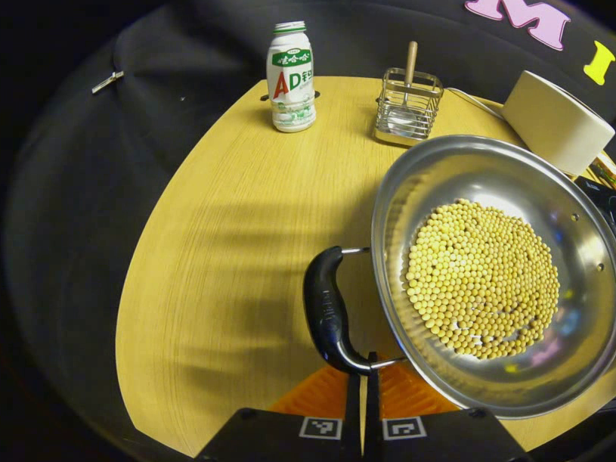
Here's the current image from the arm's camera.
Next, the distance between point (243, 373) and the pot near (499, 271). around 25.4 cm
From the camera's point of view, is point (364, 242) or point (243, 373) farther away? point (364, 242)
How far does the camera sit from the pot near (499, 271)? around 17.6 cm
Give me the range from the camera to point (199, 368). around 15.8 cm
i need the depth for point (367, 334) around 16.8 cm
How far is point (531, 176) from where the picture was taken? around 18.1 cm
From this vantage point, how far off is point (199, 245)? around 22.7 cm
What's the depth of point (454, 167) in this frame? around 20.8 cm
